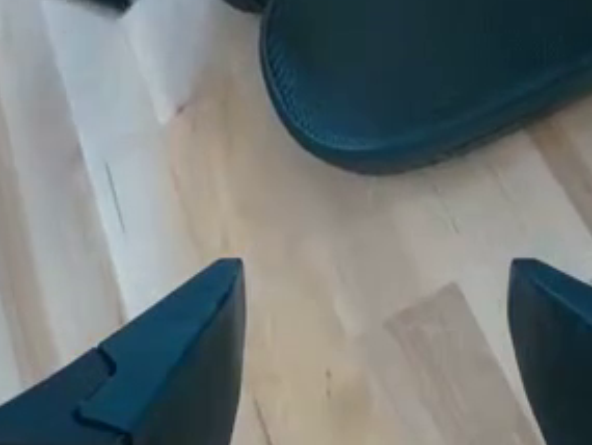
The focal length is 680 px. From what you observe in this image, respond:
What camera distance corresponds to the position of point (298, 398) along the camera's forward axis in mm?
240

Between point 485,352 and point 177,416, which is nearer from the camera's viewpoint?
point 177,416

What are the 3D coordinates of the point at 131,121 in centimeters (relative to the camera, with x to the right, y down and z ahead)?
(-7.4, -4.6, 30.7)

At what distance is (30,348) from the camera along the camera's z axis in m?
0.32

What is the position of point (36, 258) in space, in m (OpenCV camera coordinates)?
(-0.122, 0.017, 0.327)

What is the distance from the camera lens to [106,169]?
31.1 cm

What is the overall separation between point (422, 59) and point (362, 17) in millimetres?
26

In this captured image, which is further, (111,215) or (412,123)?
(111,215)

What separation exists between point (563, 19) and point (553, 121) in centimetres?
3.6

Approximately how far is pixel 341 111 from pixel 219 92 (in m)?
0.09

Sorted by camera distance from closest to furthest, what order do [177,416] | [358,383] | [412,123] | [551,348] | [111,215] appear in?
[177,416], [551,348], [412,123], [358,383], [111,215]

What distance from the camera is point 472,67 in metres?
0.19

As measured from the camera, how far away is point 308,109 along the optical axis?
0.711ft

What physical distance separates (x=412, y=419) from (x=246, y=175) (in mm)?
110

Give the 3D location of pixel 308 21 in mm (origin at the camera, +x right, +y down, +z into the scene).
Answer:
(4, -67, 221)

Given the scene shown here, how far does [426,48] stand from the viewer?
0.20 meters

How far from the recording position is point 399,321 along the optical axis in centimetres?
22.4

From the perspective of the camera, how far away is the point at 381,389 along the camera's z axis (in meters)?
0.22

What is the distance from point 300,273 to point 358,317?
0.03 metres

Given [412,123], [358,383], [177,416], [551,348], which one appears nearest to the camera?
[177,416]

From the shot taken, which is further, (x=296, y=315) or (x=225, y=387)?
(x=296, y=315)

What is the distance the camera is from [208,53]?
28.8 centimetres

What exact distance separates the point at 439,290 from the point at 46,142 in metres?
0.21
